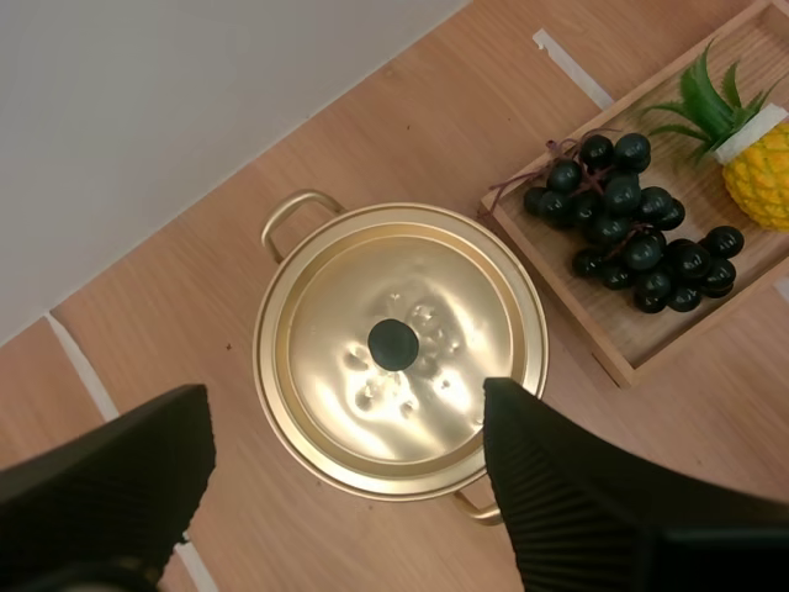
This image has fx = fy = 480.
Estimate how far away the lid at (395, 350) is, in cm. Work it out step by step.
Real size ≈ 17.1 cm
Opposite edges: (309, 468), (484, 229)
Size in pixels = sqrt((484 - 309)^2 + (468 - 229)^2) = 296 px
Depth = focal length * real size / size in pixels = 480 * 17.1 / 296 = 27.7 cm
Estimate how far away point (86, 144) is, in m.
0.282
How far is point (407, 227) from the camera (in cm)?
28.8
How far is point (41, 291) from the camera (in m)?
0.361
